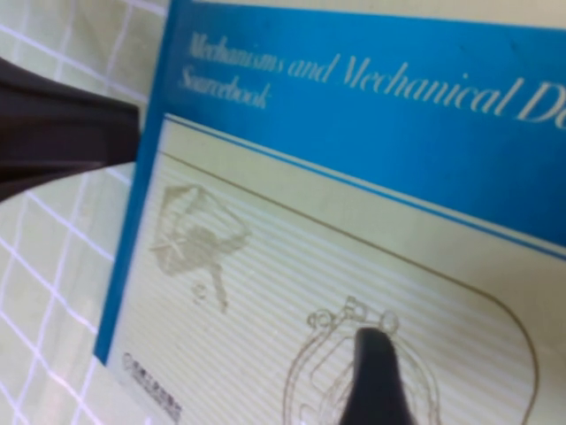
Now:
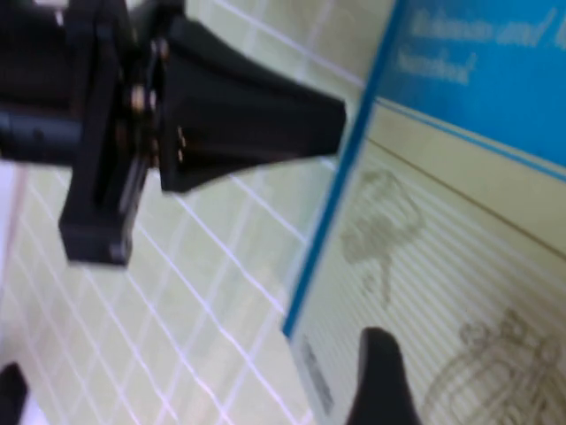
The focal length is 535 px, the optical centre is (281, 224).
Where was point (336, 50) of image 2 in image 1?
[132, 77]
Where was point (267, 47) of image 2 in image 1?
[72, 79]
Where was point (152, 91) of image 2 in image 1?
out of view
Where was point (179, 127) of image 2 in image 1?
out of view
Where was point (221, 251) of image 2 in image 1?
[46, 291]
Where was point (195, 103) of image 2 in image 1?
out of view
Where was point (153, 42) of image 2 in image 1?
out of view
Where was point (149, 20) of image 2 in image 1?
out of view
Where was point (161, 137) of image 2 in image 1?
out of view
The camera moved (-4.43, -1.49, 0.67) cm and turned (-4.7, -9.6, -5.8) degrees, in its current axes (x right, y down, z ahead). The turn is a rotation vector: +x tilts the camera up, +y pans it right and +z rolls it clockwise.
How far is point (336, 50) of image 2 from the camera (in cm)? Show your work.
In image 1: (132, 77)
Lens distortion: small
Without the rotation = (132, 77) rotated by (4.7, 9.6, 5.8) degrees = (240, 24)
Shift in x = 240 - 336 = -96 px
Pixels from centre = 240 - 281 = -41 px
Depth = (focal length * move right - pixels from centre * move ahead) / shift = (535 * (-4.43) - (-41) * 0.67) / (-96) = (-2370.05 - (-27.47)) / (-96) = -2342.58 / (-96) = 24.4 cm
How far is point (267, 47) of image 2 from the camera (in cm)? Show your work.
In image 1: (72, 79)
Lens distortion: small
Without the rotation = (72, 79) rotated by (4.7, 9.6, 5.8) degrees = (183, 23)
Shift in x = 183 - 267 = -84 px
Pixels from centre = 183 - 281 = -98 px
Depth = (focal length * move right - pixels from centre * move ahead) / shift = (535 * (-4.43) - (-98) * 0.67) / (-84) = (-2370.05 - (-65.66)) / (-84) = -2304.39 / (-84) = 27.4 cm
